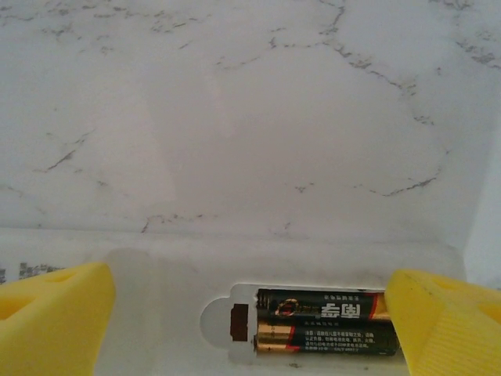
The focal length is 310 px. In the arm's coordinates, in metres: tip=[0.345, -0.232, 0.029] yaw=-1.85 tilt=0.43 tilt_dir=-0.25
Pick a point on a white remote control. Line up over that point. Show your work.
White remote control: at (171, 274)
Where the gripper would land: (252, 282)
Error right in the picture ≈ -0.025 m
Error up in the picture ≈ 0.001 m
Picture right, in the arm's axes = (cos(yaw), sin(yaw)) = (cos(-1.85), sin(-1.85)) = (-0.276, -0.961)
Picture up, in the arm's axes = (-sin(yaw), cos(yaw)) = (0.961, -0.276)
Move = error right · picture right + error up · picture up = -0.025 · (-0.276, -0.961) + 0.001 · (0.961, -0.276) = (0.008, 0.024) m
Goal = tip + move = (0.345, -0.232) + (0.008, 0.024) = (0.353, -0.208) m
Distance to move = √(0.008² + 0.024²) = 0.025 m
Lined up before the move (within 0.02 m)? 0.025 ≥ 0.02, so no
